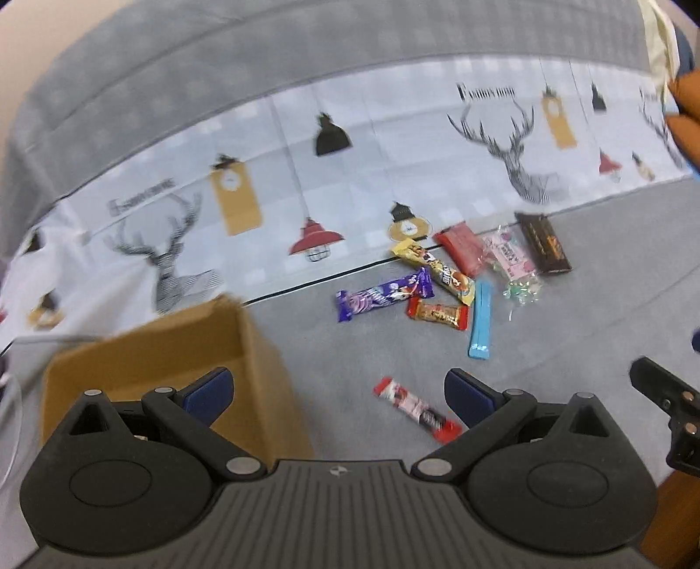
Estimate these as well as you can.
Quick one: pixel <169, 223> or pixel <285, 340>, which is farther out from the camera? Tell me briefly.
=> Probably pixel <169, 223>.
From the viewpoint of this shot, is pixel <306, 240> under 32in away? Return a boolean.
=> true
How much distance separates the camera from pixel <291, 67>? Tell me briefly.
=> About 15in from the camera.
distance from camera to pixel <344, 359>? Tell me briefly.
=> Approximately 14in.
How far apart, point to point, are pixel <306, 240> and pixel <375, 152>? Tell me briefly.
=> ~7in
